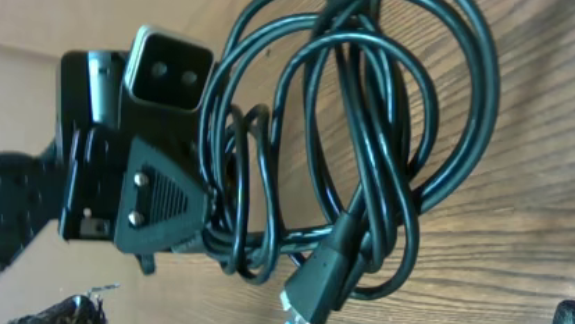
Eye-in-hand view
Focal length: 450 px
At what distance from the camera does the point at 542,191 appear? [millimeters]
Approx. 229 mm.
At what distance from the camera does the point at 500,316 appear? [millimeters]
Approx. 246 mm.
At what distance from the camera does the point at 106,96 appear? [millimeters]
Approx. 323 mm.
